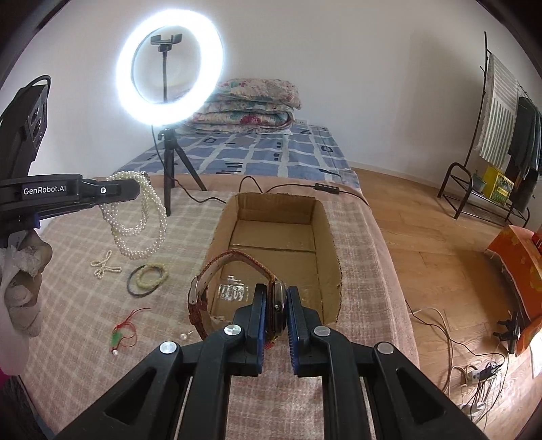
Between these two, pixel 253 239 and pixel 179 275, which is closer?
pixel 179 275

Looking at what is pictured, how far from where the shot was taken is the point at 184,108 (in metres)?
0.331

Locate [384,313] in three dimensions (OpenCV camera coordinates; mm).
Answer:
(168, 117, 266)

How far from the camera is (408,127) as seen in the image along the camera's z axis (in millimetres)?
1263

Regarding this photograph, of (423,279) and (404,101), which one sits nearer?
(423,279)

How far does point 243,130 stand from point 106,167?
0.744 m

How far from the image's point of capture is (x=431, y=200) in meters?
1.315

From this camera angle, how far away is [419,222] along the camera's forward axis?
3.486ft

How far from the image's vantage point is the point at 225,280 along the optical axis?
0.314m

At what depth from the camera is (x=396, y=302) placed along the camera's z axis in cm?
29.7

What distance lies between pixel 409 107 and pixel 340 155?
3.411ft

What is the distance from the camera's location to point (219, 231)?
0.321 metres

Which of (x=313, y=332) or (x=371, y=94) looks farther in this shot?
(x=371, y=94)

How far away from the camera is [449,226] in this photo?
41.70 inches

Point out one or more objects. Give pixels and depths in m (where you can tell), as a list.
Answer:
- cardboard box (217, 237): 0.309 m
- green bead (115, 338): 0.214 m
- brown strap (203, 288): 0.122 m
- checked blanket (85, 305)
- wristwatch (278, 300): 0.105 m
- beaded bracelet (149, 276)

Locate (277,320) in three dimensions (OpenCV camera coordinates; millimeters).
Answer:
(3, 44, 101)

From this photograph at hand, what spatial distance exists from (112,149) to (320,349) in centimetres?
102.1

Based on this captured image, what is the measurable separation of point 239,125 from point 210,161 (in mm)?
467
